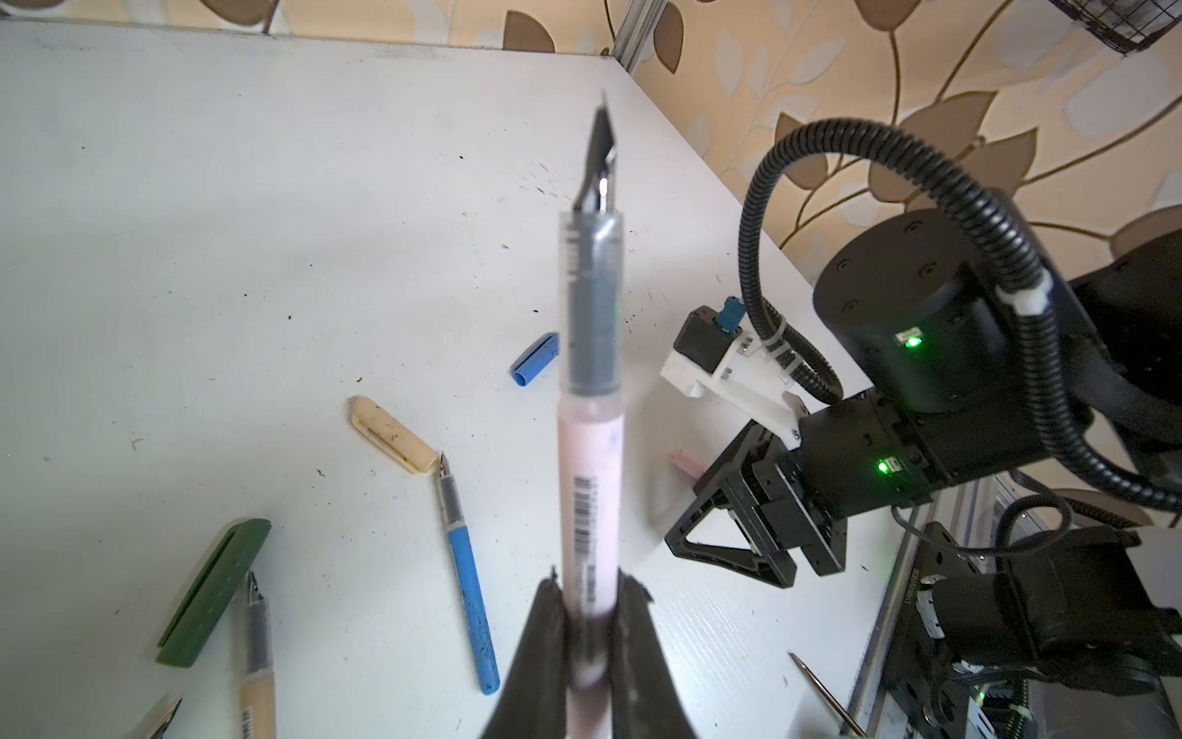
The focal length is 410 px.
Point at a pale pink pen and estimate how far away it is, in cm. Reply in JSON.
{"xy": [593, 226], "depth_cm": 5.9}
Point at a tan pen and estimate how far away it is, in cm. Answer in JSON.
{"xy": [256, 694], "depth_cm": 17.8}
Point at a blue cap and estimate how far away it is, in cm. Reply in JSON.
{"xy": [543, 350], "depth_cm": 32.4}
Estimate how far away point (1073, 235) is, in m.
0.45
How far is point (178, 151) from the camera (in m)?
0.29
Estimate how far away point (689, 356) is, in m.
0.26
